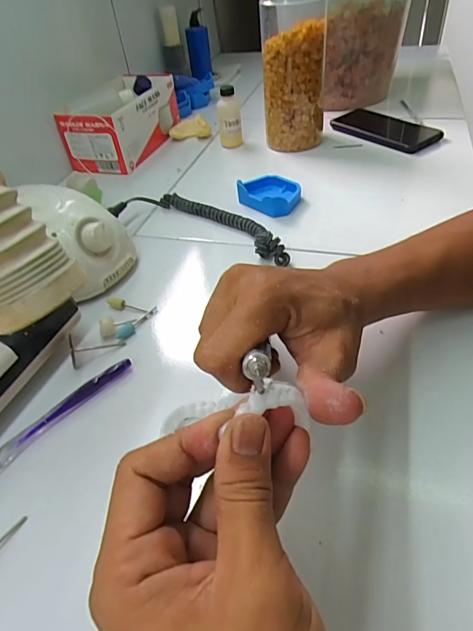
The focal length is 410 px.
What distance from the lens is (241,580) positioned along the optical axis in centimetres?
14.0

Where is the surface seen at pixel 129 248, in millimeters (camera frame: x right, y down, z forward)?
(-115, -71, 439)

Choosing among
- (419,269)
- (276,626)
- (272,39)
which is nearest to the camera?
(276,626)

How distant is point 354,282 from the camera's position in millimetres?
274

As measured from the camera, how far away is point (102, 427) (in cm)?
32.4

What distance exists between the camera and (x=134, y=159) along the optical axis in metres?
0.63

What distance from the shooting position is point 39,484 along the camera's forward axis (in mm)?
294

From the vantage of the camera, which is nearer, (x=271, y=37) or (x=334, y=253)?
(x=334, y=253)

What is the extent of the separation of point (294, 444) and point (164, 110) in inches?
26.27

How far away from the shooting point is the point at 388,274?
284mm

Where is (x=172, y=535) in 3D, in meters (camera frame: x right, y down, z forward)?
(-0.026, 0.089, 0.167)

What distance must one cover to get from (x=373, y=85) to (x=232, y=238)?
46.7 centimetres

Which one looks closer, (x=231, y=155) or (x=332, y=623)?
(x=332, y=623)

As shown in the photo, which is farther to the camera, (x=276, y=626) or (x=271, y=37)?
(x=271, y=37)

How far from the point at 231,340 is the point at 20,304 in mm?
119

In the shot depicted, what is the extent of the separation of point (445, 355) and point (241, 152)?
18.05 inches

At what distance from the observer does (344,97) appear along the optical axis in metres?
0.73

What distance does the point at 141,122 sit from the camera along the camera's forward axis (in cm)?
64.0

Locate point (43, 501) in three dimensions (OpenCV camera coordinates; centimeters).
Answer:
(-13.7, 13.2, 29.1)

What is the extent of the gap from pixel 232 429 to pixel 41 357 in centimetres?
23.2

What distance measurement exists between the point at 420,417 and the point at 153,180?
0.50 metres

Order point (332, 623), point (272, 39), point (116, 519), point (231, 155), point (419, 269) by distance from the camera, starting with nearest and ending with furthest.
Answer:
point (116, 519), point (332, 623), point (419, 269), point (272, 39), point (231, 155)

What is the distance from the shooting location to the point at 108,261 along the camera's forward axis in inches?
16.40
